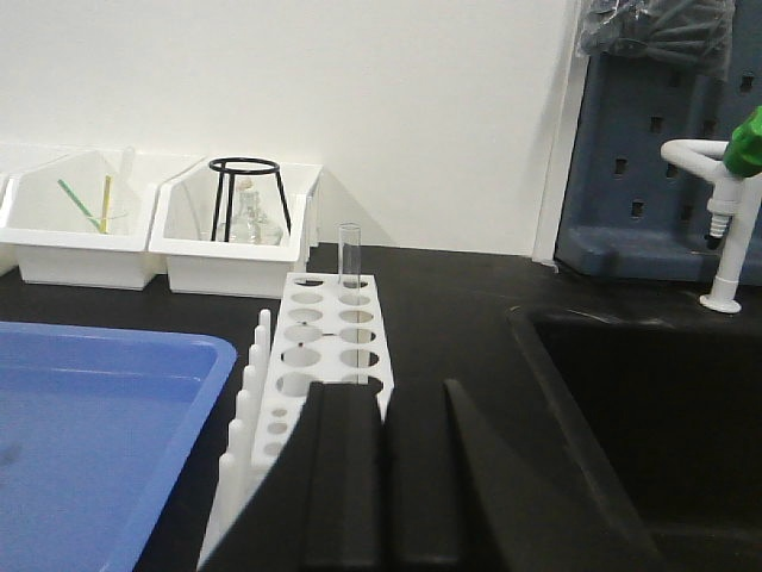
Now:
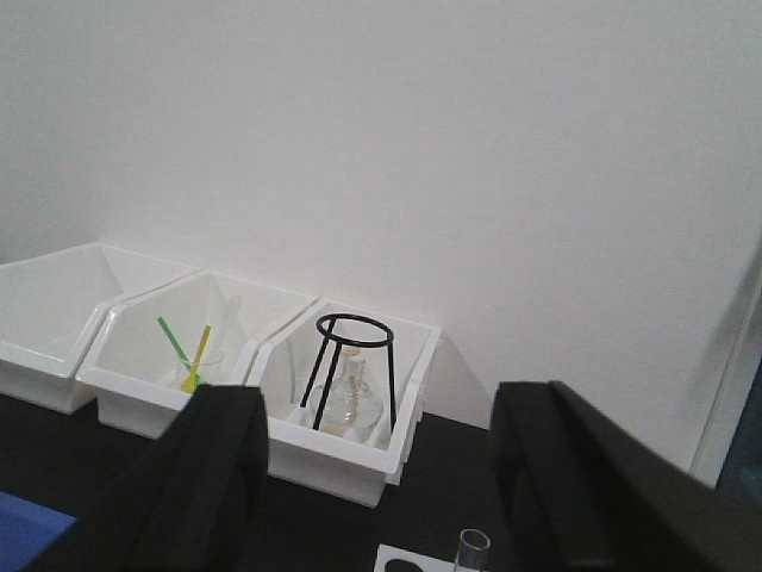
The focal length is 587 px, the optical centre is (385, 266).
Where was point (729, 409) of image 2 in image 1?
[556, 187]
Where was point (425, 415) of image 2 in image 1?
[321, 244]
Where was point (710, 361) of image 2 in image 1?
[538, 152]
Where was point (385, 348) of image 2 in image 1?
[273, 175]
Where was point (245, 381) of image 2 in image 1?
[153, 218]
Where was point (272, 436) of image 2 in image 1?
[187, 253]
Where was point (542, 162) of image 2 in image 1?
out of view
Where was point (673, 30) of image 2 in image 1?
out of view
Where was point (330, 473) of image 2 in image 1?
[244, 278]
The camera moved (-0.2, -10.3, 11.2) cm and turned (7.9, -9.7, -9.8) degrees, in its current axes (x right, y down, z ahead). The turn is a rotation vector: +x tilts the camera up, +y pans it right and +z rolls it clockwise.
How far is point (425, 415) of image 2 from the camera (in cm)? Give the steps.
Match in image 1: (321, 244)
Lens distortion: small
With the camera's turn undone = (321, 244) rotated by (-7.9, 9.7, 9.8) degrees = (418, 323)
Disparity in y = 323 - 415 = -92 px
Pixels from centre = 323 - 266 = 57 px
Depth = (focal length · move down - pixels from centre · move ahead) / disparity = (587 · (-10.3) - 57 · 11.2) / (-92) = (-6046.1 - 638.4) / (-92) = -6684.5 / (-92) = 72.7 cm
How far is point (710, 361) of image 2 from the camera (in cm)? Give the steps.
Match in image 1: (538, 152)
Lens distortion: small
With the camera's turn undone = (538, 152) rotated by (-7.9, 9.7, 9.8) degrees = (658, 267)
Disparity in y = 267 - 361 = -94 px
Pixels from centre = 267 - 266 = 1 px
Depth = (focal length · move down - pixels from centre · move ahead) / disparity = (587 · (-10.3) - 1 · 11.2) / (-94) = (-6046.1 - 11.2) / (-94) = -6057.3 / (-94) = 64.4 cm
